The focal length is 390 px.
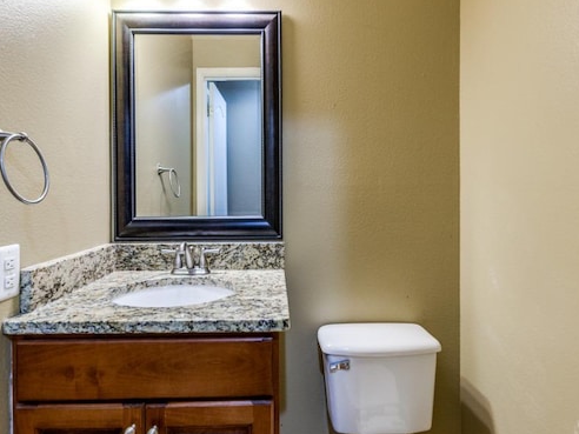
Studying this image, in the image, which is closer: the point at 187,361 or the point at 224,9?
the point at 187,361

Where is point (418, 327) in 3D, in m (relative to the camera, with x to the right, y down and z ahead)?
(0.47, 0.40, 1.44)

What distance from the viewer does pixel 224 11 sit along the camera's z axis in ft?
4.64

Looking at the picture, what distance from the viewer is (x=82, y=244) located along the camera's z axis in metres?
1.26

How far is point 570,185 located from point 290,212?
864mm

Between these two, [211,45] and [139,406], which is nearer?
[139,406]

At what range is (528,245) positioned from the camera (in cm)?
111

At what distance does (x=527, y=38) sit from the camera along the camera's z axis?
3.50ft

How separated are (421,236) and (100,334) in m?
1.13

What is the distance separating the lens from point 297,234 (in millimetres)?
1487

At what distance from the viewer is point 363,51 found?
4.74ft

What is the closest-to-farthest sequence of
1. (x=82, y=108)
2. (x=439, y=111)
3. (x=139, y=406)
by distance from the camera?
1. (x=139, y=406)
2. (x=82, y=108)
3. (x=439, y=111)

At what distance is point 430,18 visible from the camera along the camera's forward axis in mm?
1447

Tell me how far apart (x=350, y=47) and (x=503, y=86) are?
0.55 m

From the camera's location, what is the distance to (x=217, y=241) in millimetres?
1476

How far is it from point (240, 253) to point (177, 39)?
2.80 feet

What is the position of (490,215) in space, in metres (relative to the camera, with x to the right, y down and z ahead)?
(0.67, -0.01, 1.31)

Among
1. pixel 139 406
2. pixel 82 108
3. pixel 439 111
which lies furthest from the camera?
pixel 439 111

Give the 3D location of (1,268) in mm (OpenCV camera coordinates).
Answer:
(-654, 117, 876)

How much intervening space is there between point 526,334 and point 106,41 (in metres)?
1.70

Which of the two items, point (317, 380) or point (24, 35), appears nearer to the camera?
point (24, 35)

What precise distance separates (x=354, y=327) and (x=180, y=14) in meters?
1.33

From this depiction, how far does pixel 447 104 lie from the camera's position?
1.47 meters
